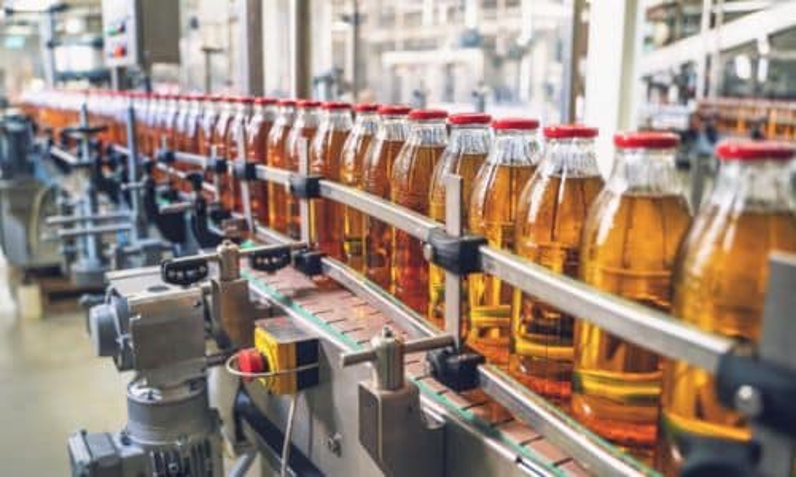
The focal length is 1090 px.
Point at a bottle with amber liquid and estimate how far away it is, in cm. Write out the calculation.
Position in the image: (634, 275)
Endpoints: (612, 441), (647, 132)
Apparent size = sqrt((647 - 612)^2 + (441 - 132)^2) = 311 px
Actual size: about 23.6 cm
Distance from the camera = focal length * actual size / apparent size = 1090 * 23.6 / 311 = 82.7 cm
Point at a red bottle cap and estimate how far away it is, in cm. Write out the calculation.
Position in the image: (645, 140)
Endpoints: (613, 140), (678, 140)
Apparent size = 678 - 613 = 65 px
Actual size: about 4.8 cm
Distance from the camera = focal length * actual size / apparent size = 1090 * 4.8 / 65 = 80.5 cm
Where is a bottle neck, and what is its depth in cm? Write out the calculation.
Position in the image: (645, 172)
Endpoints: (612, 172), (675, 174)
Apparent size = sqrt((675 - 612)^2 + (174 - 172)^2) = 63 px
Actual size: about 4.8 cm
Distance from the camera = focal length * actual size / apparent size = 1090 * 4.8 / 63 = 83.0 cm
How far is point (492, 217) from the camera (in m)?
0.98
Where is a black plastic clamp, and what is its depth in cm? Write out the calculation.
Position in the image: (454, 252)
Endpoints: (427, 244), (479, 259)
Apparent size = sqrt((479 - 427)^2 + (259 - 244)^2) = 54 px
Actual size: about 4.6 cm
Distance from the camera = focal length * actual size / apparent size = 1090 * 4.6 / 54 = 92.9 cm
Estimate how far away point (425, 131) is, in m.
1.10
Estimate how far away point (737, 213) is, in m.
0.72
